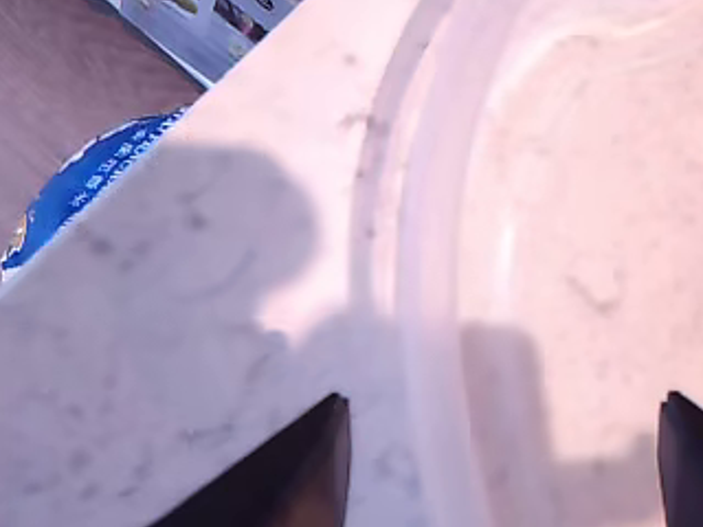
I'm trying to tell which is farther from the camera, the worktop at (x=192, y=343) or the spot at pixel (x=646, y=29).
spot at pixel (x=646, y=29)

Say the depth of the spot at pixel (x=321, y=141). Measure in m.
0.233

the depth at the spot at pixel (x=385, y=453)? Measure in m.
0.223

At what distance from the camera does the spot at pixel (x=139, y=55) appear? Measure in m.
1.192

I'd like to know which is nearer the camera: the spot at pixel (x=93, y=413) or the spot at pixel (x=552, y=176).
spot at pixel (x=93, y=413)

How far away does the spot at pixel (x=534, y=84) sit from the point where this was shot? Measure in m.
0.251

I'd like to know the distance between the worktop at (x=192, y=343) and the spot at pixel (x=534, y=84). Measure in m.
0.107

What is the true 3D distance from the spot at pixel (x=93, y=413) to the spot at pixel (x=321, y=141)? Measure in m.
0.076

